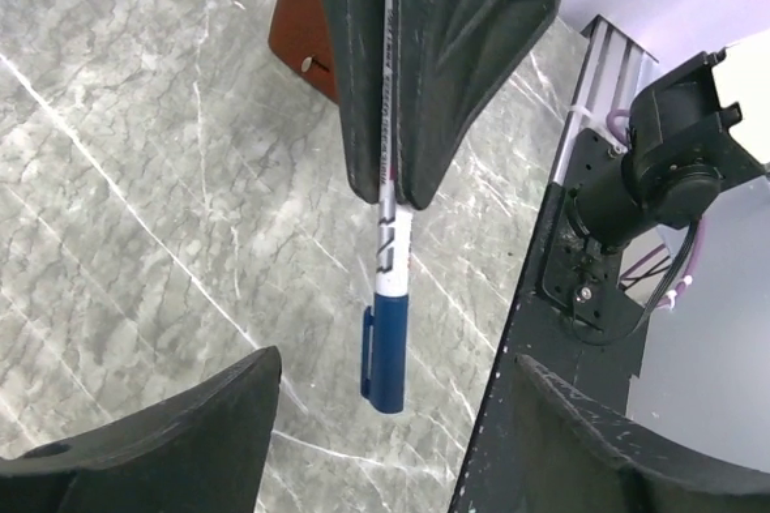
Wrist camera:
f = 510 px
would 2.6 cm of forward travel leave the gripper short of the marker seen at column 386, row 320 no
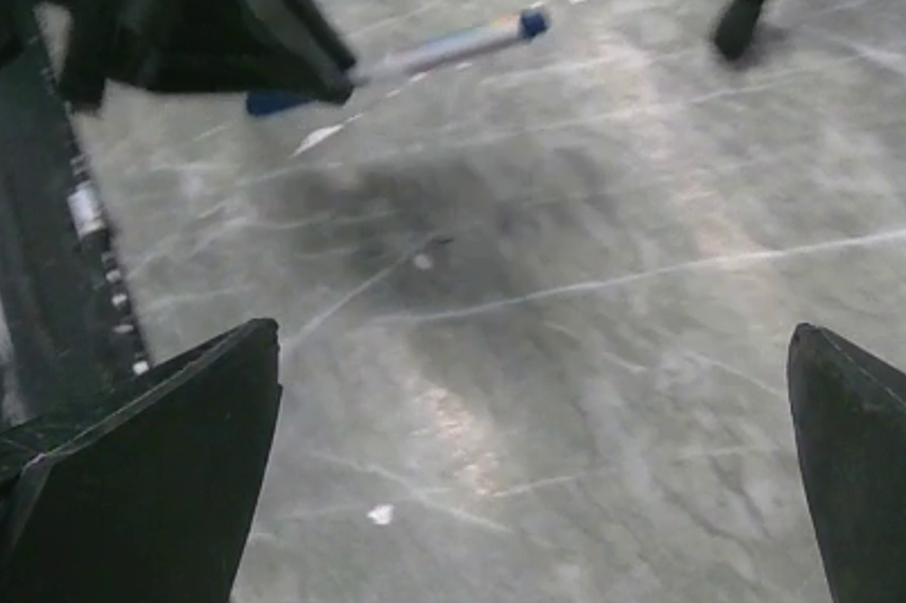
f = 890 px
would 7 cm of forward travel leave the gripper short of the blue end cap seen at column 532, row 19 yes
